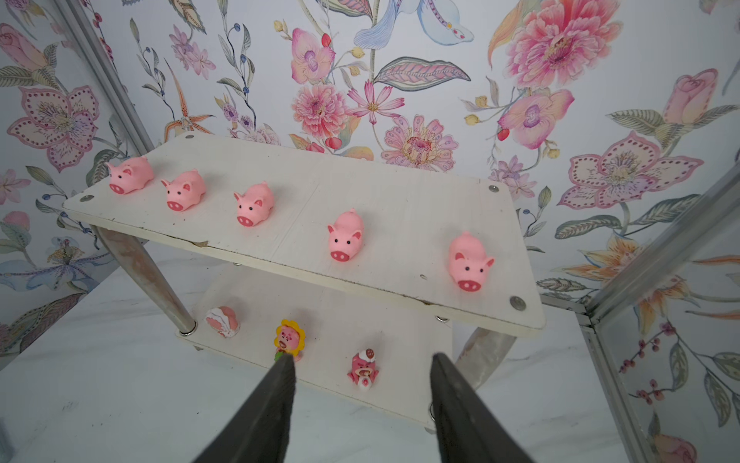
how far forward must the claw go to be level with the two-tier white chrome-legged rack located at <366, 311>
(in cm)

32.8

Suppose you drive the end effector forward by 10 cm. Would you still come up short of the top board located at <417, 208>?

Yes.

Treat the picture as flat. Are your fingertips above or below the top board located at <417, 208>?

Below.

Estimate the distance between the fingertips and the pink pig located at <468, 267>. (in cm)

14.6

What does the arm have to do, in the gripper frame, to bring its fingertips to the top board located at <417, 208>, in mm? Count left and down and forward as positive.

-63, 34, 215

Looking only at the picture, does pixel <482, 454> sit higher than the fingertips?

No.

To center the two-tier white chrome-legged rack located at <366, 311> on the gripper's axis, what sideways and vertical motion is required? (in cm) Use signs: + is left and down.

-0.6, 29.4

